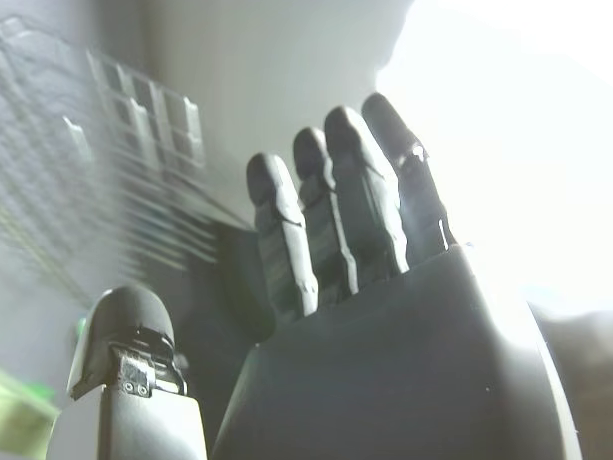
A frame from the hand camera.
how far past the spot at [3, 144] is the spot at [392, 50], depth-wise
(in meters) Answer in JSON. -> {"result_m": 0.059}
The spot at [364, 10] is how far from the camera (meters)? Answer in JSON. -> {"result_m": 0.350}
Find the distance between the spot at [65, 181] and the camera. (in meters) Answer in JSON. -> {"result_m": 0.392}
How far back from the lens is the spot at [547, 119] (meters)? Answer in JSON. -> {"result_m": 0.376}
